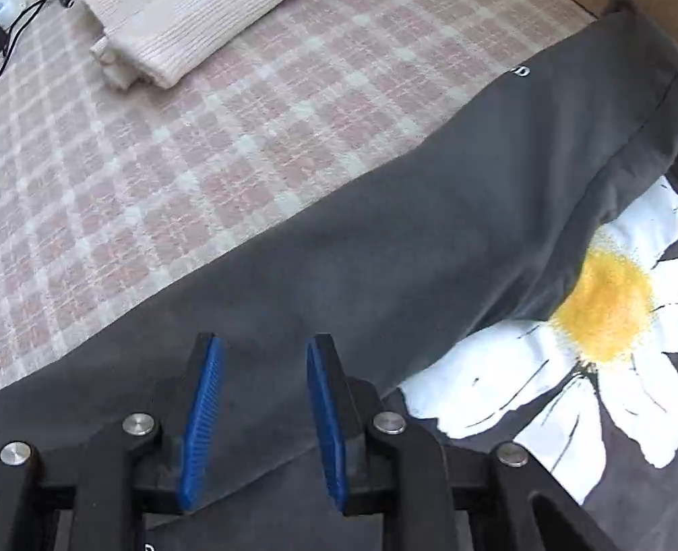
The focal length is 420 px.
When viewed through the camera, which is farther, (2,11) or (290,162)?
(2,11)

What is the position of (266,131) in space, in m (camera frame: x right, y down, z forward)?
(-0.039, -0.081, 0.220)

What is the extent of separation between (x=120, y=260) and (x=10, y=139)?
0.612 ft

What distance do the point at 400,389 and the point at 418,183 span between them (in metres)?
0.08

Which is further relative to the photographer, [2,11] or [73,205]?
[2,11]

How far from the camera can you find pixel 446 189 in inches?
6.14

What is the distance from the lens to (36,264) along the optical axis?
209 mm

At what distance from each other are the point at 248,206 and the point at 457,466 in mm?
169

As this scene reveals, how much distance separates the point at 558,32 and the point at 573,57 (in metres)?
0.07

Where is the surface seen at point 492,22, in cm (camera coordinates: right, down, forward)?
(11.4, -16.7, 23.4)

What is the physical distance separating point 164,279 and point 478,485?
0.18m

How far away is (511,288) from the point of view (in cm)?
15.9

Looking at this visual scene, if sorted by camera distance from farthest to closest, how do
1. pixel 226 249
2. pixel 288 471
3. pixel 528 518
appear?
pixel 226 249 → pixel 288 471 → pixel 528 518

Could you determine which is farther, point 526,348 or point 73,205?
point 73,205

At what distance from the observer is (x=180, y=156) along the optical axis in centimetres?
22.1

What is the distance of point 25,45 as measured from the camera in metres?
0.29

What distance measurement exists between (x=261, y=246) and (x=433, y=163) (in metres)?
0.08

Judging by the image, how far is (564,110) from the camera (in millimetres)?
175

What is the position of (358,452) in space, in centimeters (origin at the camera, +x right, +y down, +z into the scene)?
(0.5, 3.3, 7.3)

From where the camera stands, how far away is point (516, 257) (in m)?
0.16

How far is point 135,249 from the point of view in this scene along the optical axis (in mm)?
205

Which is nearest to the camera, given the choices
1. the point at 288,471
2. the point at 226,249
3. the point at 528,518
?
the point at 528,518

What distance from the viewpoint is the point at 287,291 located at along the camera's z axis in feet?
0.52
